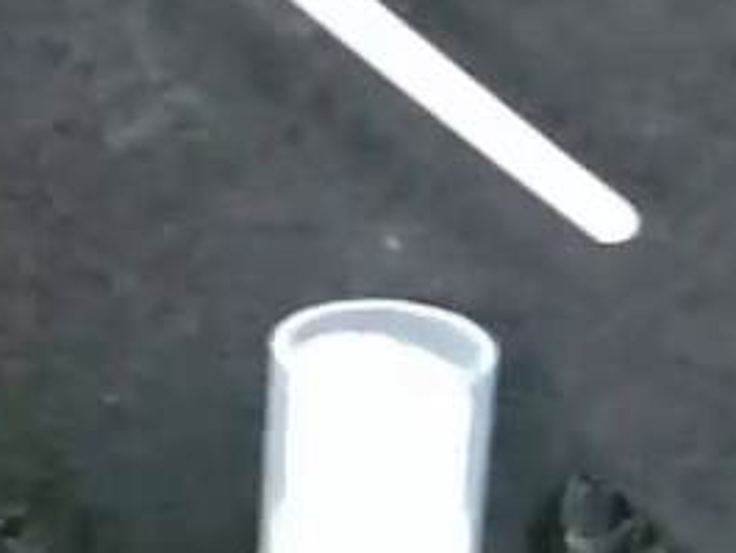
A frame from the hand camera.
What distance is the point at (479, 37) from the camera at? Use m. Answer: Depth: 0.104 m.
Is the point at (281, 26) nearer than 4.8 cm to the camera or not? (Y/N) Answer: N
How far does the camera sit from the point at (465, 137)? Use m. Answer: It's roughly 0.108 m from the lens.
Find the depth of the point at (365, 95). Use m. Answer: It's 0.104 m away.
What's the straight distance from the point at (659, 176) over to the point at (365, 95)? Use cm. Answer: It comes to 2.7 cm.
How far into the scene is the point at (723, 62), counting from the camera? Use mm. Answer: The depth is 109 mm.
